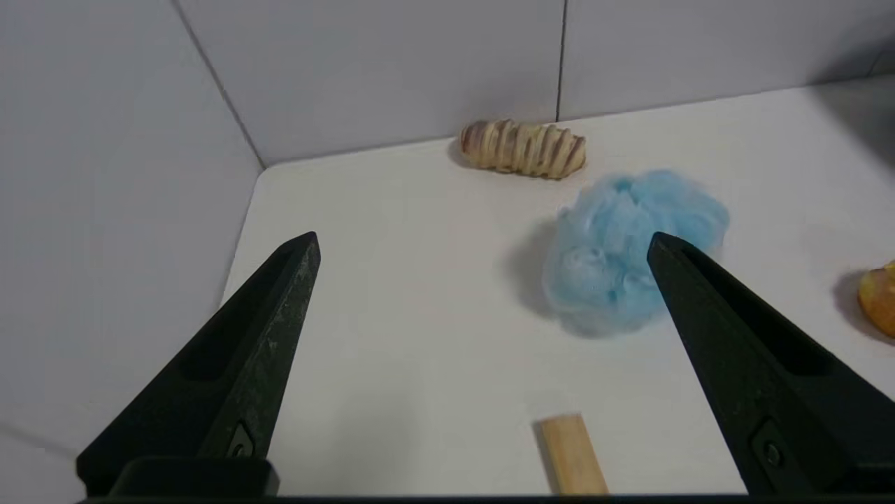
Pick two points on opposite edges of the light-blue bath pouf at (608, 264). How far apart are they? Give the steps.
True size ≈ 15.3 cm
Edge pixels: (559, 317), (689, 179)
Size in pixels = √((689 - 559)² + (317 - 179)²) = 190 px
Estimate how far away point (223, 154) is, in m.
0.491
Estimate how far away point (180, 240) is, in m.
0.409
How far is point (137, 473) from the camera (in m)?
0.057
